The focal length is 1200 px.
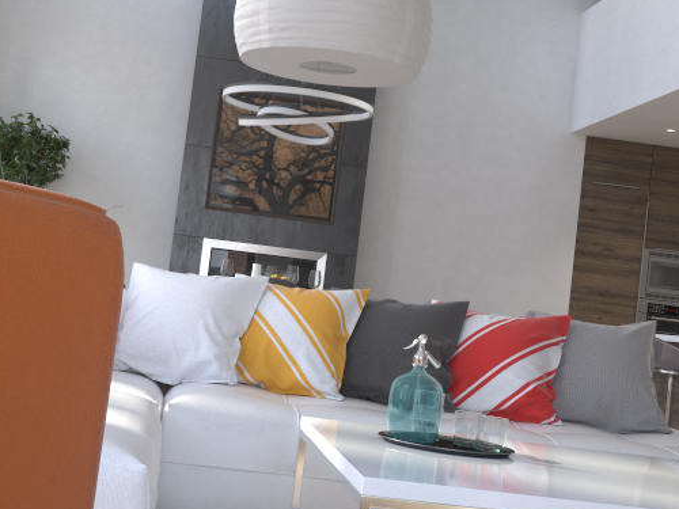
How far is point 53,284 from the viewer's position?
0.79m

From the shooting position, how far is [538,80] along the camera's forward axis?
1042cm

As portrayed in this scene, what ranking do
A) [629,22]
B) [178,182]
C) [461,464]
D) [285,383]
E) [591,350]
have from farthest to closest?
[178,182] → [629,22] → [591,350] → [285,383] → [461,464]

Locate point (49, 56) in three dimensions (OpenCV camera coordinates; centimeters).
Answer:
(-241, -165, 986)

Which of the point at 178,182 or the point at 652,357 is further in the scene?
the point at 178,182

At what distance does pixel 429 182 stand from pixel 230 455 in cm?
683

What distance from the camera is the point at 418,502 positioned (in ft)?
7.31

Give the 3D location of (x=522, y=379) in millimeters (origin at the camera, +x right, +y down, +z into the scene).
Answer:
(651, 446, 4374)

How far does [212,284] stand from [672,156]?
7080mm

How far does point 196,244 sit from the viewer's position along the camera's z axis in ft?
31.7

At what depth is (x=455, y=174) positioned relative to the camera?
1029 cm

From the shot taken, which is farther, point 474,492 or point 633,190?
point 633,190

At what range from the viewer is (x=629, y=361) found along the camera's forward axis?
4562 mm

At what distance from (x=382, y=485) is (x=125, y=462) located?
0.49 metres

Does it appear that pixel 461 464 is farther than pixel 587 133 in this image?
No

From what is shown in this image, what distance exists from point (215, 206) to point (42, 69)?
73.7 inches

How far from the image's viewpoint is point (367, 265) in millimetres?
10169

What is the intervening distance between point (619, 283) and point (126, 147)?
434 centimetres

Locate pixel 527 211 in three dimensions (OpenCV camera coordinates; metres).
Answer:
(1.60, -0.37, 10.37)

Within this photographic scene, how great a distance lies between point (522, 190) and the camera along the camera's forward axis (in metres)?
10.4

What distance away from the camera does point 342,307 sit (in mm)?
4426

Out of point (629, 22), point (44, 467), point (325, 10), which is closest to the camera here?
point (44, 467)

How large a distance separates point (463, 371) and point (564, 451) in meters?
1.19
